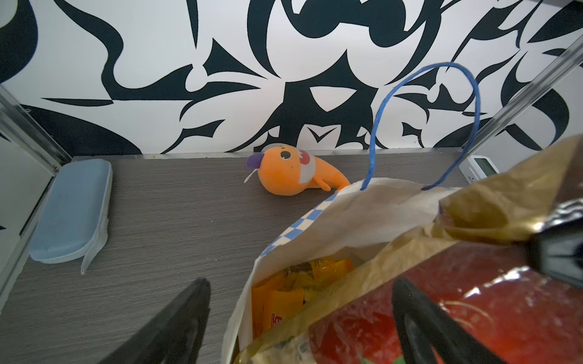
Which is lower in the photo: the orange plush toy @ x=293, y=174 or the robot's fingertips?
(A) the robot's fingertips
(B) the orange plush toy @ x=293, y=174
A
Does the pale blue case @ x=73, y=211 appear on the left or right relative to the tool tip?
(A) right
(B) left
B
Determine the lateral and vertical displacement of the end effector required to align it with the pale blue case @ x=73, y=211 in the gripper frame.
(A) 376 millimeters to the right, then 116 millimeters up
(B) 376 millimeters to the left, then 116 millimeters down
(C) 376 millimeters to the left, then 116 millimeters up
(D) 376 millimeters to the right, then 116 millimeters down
B
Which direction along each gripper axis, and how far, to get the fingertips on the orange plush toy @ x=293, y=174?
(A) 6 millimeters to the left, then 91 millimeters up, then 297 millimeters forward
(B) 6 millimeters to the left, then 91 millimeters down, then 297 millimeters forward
B
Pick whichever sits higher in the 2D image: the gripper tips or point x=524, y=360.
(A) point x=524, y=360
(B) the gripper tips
B
